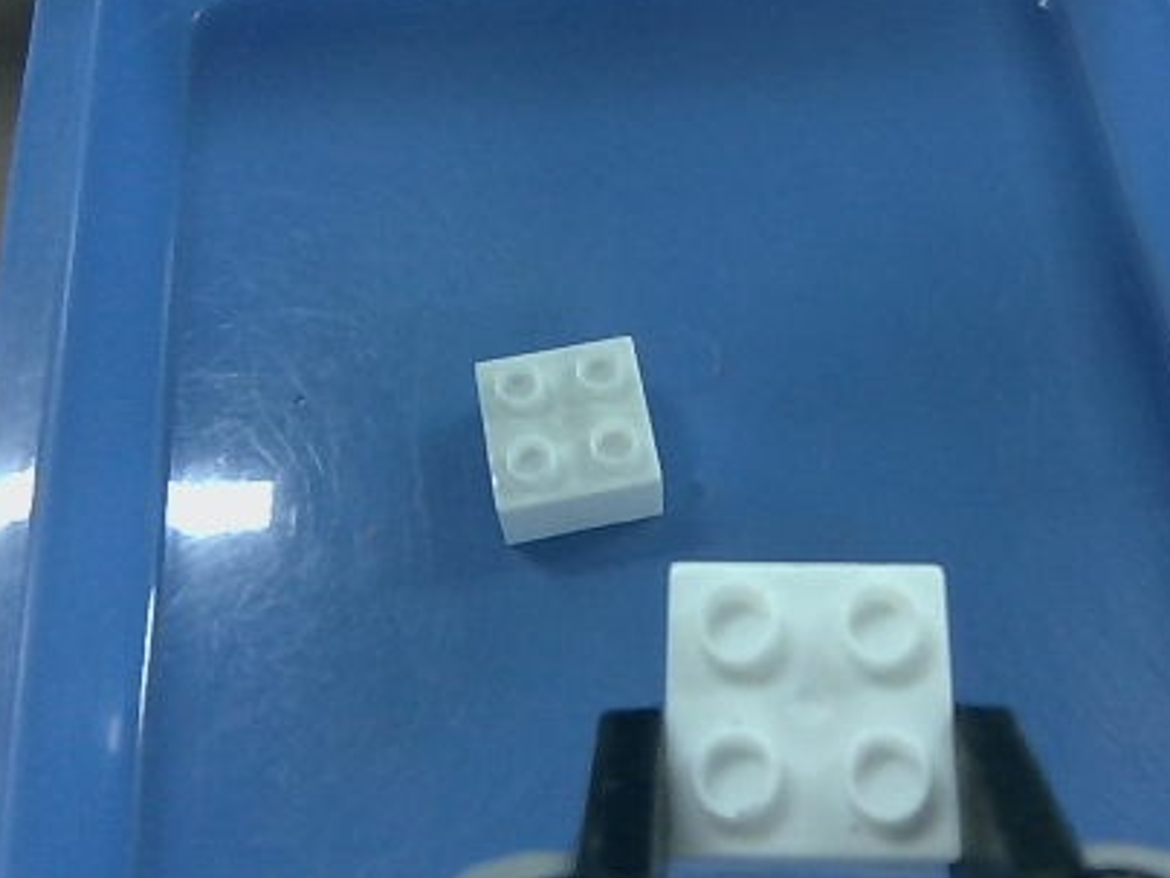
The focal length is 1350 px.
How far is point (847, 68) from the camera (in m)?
0.329
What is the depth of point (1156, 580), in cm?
26.8
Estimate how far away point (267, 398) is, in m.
0.283
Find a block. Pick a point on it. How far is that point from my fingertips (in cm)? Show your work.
Where the fingertips would meet: at (805, 792), depth ≈ 16.0 cm
Block: at (806, 705), depth ≈ 14.7 cm
Ahead = object depth − fingertip depth = 14.7 − 16.0 = -1.3 cm
Right of the fingertips ≈ -0.1 cm
Down from the fingertips ≈ -1.4 cm
Distance = √(ahead² + right² + down²) = √((-1.3)² + (-0.1)² + (-1.4)²) = 1.9 cm
